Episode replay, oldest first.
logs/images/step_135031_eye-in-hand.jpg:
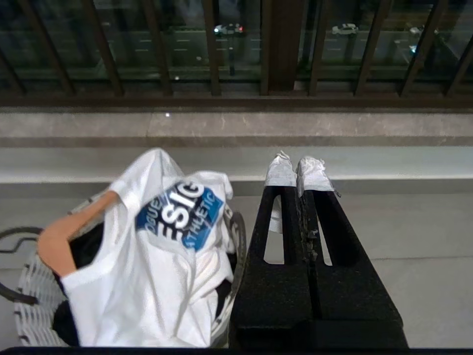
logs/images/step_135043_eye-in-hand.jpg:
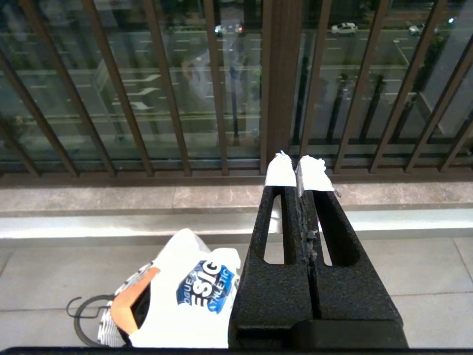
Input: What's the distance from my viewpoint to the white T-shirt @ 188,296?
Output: Looks like 769 mm.
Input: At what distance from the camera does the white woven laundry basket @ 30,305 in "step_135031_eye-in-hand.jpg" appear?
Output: 555 mm from the camera.
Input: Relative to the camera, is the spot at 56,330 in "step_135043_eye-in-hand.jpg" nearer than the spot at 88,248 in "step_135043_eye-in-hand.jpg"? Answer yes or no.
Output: Yes.
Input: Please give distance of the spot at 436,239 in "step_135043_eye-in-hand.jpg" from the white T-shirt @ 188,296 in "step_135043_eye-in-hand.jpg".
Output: It's about 1012 mm.
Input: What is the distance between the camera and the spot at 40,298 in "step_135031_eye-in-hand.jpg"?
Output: Around 578 mm.
